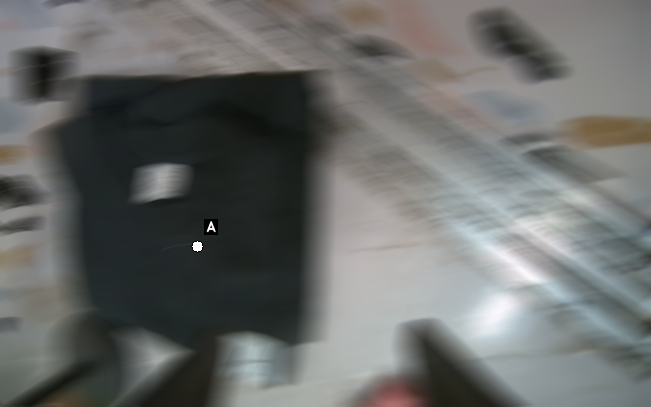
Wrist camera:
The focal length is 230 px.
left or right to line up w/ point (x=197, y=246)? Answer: left
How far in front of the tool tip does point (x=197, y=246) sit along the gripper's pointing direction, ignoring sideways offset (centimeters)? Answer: 9.5
